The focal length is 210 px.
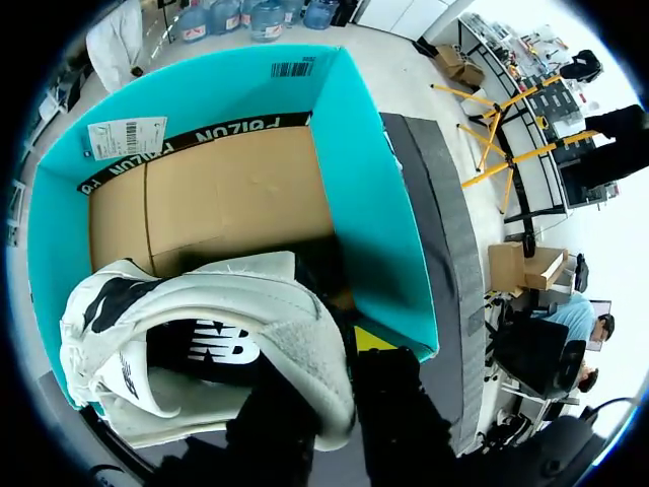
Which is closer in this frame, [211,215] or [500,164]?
[211,215]

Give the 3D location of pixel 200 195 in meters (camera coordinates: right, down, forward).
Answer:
(-0.178, -0.069, 0.223)

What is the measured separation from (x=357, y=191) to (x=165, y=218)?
0.242 meters

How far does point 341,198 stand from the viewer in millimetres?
231

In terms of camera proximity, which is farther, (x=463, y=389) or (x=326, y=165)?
(x=463, y=389)

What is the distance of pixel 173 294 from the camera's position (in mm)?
65

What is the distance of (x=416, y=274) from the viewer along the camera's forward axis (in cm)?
14.3

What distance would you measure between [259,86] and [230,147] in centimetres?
10.2

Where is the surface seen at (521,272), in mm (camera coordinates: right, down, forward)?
(1505, 187, 1281)

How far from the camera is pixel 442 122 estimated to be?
1466 millimetres

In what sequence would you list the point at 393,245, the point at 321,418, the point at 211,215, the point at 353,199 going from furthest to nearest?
1. the point at 211,215
2. the point at 353,199
3. the point at 393,245
4. the point at 321,418

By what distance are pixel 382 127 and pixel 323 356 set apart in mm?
146

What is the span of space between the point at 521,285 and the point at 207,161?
204.3cm

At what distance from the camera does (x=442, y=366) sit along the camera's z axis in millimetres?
331

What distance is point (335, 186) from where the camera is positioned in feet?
0.785

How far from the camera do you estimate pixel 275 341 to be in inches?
2.59

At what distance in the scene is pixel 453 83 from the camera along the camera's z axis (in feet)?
5.433

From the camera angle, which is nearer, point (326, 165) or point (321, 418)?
point (321, 418)

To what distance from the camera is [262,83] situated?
158 millimetres

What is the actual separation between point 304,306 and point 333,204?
194 millimetres

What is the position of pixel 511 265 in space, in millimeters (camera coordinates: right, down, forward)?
(1376, 124, 1298)

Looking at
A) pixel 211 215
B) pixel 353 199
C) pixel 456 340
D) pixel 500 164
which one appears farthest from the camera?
pixel 500 164

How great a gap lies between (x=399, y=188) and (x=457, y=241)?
0.287 meters
